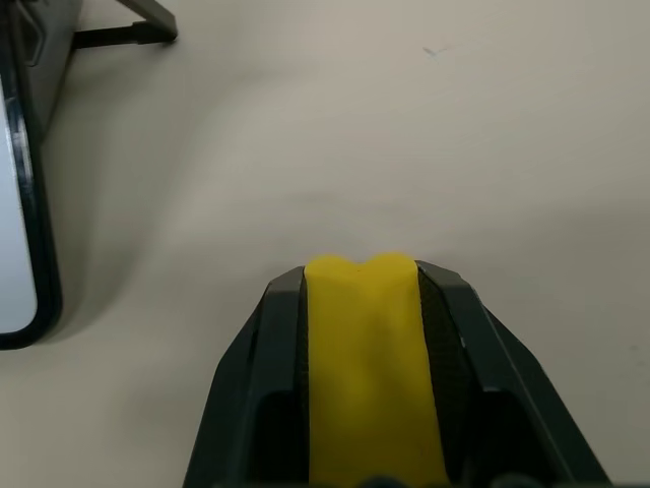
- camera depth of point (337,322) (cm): 8.8
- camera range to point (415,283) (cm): 9.1
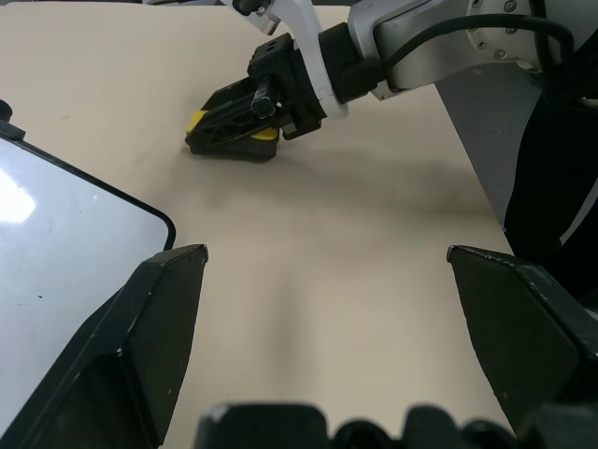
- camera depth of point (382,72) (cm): 22.6
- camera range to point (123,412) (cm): 6.2
